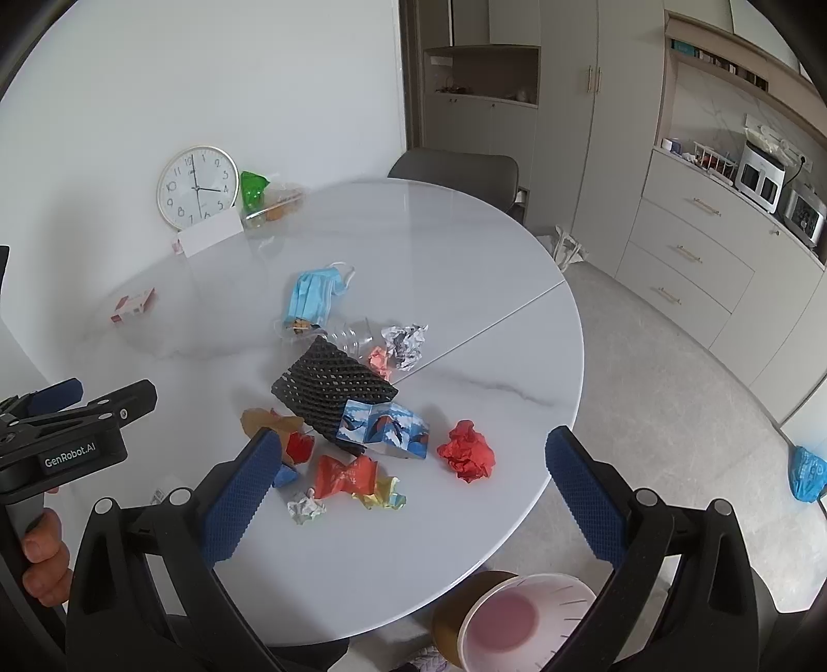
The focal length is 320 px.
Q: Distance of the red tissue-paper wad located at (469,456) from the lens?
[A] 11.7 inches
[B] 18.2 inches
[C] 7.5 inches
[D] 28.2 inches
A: [A]
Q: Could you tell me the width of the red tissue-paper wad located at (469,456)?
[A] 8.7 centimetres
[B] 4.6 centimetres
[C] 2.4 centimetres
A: [B]
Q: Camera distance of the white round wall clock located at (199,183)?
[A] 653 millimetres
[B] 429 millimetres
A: [A]
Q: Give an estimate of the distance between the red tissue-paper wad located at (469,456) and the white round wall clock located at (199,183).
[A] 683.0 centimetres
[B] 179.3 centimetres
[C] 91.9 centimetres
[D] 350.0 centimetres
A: [C]
